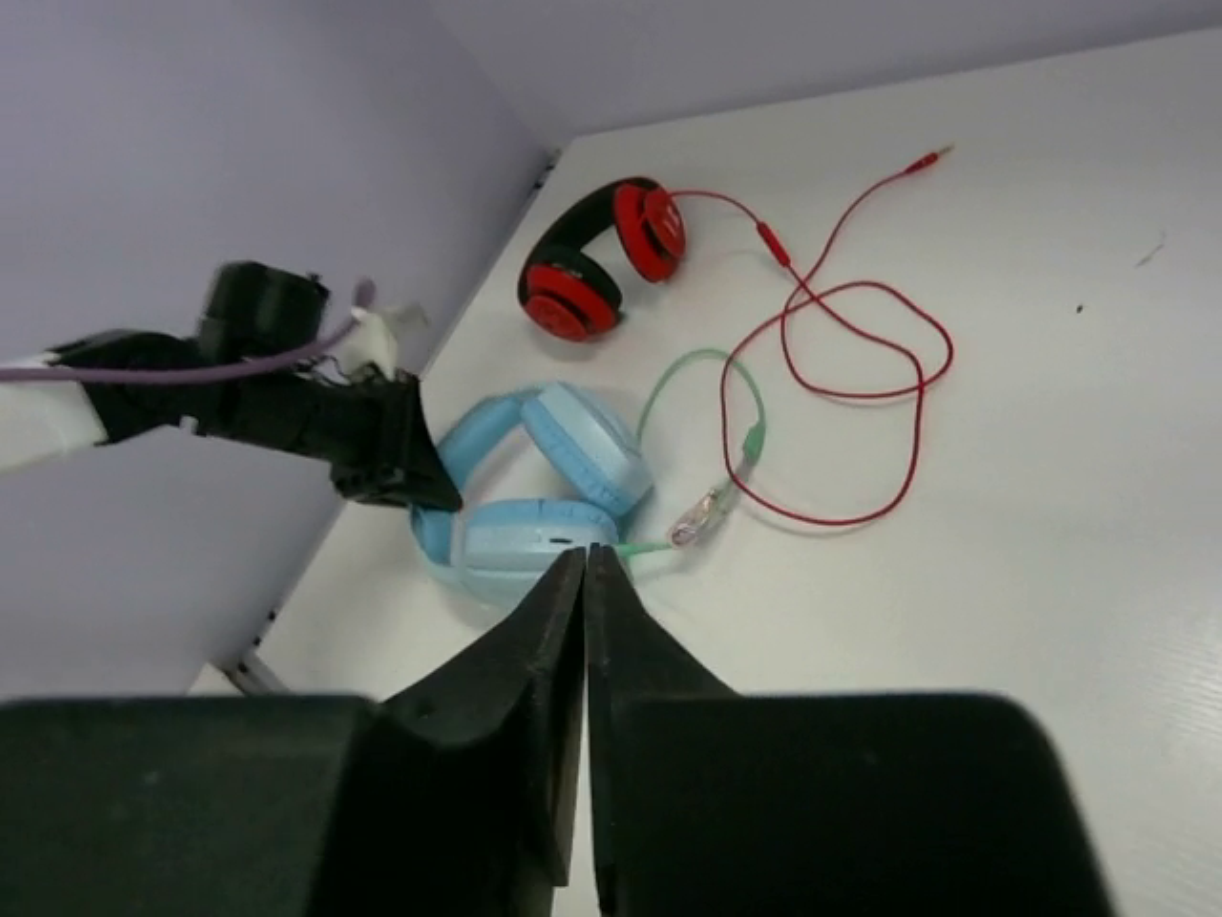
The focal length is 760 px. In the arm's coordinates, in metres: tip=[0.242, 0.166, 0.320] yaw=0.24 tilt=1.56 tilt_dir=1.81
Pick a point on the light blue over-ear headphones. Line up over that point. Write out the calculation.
Light blue over-ear headphones: pixel (510, 543)
Going straight down, the gripper lands at: (970, 851)
Error right in the image ≈ -0.228 m
Error up in the image ≈ 0.211 m
Image right, in the arm's axes = (cos(yaw), sin(yaw)) = (cos(0.24), sin(0.24)) = (0.971, 0.238)
Image up, in the arm's axes = (-sin(yaw), cos(yaw)) = (-0.238, 0.971)
Move = error right · image right + error up · image up = -0.228 · (0.971, 0.238) + 0.211 · (-0.238, 0.971) = (-0.272, 0.151) m
Target = tip + move = (0.242, 0.166) + (-0.272, 0.151) = (-0.030, 0.317) m
Length of the move = √((-0.272)² + 0.151²) = 0.311 m
Lined up before the move (within 0.02 m)? 0.311 ≥ 0.02, so no
